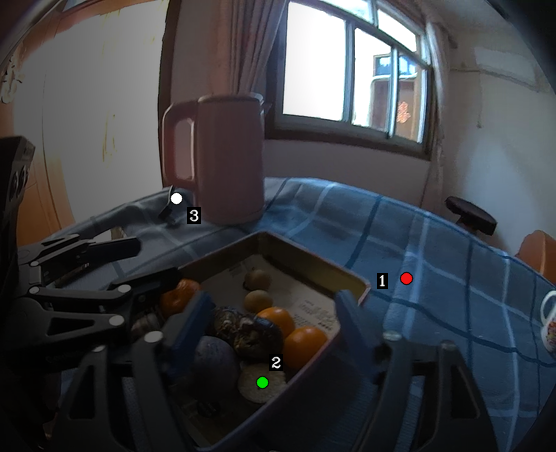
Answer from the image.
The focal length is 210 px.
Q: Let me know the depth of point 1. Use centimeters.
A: 24.9 centimeters
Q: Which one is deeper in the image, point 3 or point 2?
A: Point 3
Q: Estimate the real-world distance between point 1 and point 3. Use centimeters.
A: 44.9 centimeters
